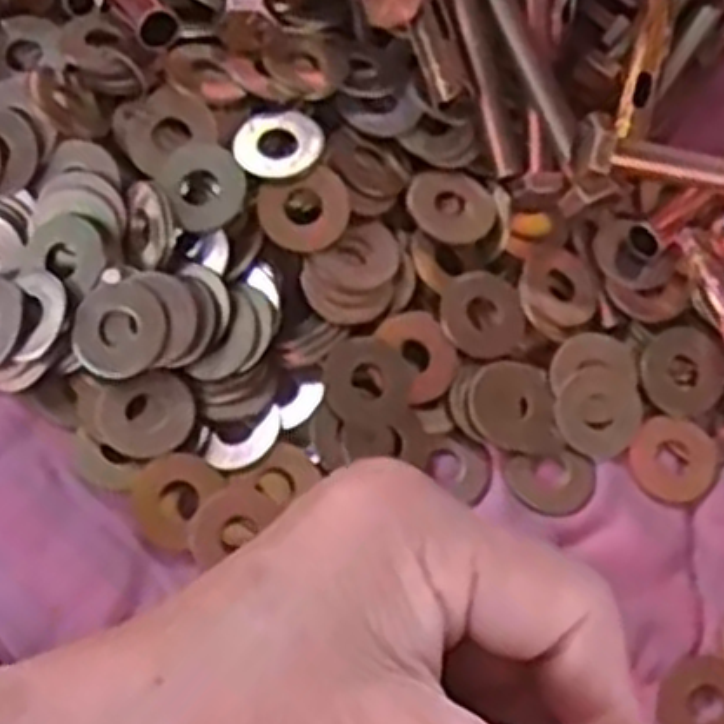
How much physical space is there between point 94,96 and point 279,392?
0.326 ft

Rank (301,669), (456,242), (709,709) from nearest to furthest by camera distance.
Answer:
(301,669), (709,709), (456,242)

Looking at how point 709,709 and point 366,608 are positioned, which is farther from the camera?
point 709,709

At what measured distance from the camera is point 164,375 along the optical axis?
11.93 inches

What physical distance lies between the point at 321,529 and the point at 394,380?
0.372 feet

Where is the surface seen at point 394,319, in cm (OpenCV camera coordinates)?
(0.9, -1.2, 31.8)

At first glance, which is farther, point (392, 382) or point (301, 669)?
point (392, 382)

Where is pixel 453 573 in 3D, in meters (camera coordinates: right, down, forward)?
(0.016, 0.037, 0.201)

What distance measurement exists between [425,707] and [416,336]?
0.470ft

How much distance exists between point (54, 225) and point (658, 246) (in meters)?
0.169

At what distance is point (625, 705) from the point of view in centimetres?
21.1

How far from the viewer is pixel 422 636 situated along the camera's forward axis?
20.1 cm

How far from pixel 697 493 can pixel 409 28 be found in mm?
153

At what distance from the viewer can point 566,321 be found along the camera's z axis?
0.333 meters

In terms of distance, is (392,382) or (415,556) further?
(392,382)

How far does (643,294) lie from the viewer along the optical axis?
1.110ft

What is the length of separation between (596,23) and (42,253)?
0.612 ft

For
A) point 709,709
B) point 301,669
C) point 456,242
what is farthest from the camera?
point 456,242

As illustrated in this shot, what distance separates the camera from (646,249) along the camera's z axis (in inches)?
13.36

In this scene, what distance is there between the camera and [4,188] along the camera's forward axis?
12.32 inches

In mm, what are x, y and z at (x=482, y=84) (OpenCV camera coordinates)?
(34, -79, 335)

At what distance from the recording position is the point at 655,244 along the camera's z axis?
0.337 meters

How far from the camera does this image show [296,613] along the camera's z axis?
0.644 feet
